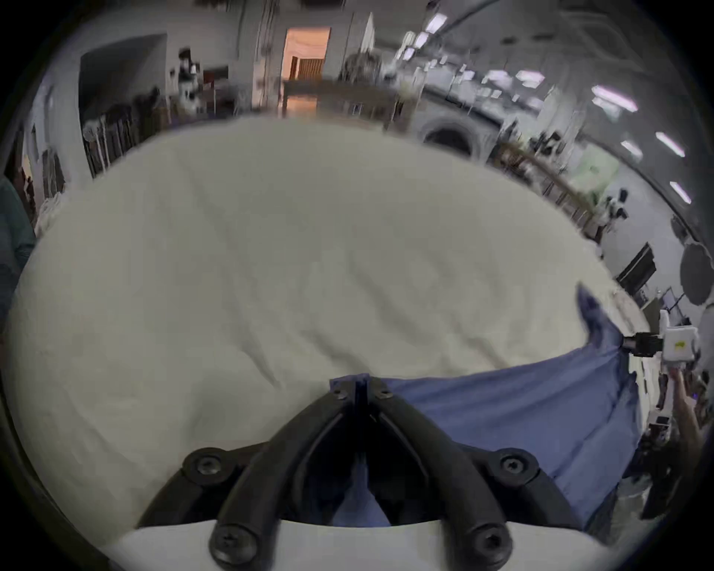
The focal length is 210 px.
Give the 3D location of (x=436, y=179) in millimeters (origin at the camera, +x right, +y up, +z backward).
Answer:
(190, 256, -445)

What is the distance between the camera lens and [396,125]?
1132 millimetres

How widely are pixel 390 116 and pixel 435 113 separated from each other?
331 millimetres

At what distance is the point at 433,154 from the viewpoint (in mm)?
640

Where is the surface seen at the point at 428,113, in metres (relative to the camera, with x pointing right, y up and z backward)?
(0.426, 1.040, -0.947)

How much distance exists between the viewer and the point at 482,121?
0.91 metres

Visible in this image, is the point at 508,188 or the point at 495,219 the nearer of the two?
the point at 495,219

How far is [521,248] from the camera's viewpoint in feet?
1.13

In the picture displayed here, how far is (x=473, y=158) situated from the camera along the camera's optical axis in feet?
3.74

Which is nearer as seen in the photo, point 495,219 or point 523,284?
point 523,284

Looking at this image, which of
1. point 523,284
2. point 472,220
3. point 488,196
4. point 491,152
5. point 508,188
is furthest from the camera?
point 491,152

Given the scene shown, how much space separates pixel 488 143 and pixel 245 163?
147.5 centimetres

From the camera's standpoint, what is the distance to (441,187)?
418 millimetres

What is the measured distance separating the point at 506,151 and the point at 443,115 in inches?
21.89

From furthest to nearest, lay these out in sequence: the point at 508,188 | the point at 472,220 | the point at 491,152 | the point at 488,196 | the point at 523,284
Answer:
the point at 491,152 > the point at 508,188 > the point at 488,196 > the point at 472,220 > the point at 523,284

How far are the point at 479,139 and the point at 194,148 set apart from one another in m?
1.51

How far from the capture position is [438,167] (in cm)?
52.8

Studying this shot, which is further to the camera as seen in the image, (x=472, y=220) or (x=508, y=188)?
(x=508, y=188)

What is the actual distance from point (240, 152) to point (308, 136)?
21.7cm

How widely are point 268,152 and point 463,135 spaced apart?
1.29 m

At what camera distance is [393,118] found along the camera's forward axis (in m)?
1.11

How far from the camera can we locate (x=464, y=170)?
604 millimetres

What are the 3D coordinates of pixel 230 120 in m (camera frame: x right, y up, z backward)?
(-0.469, 0.613, -0.530)
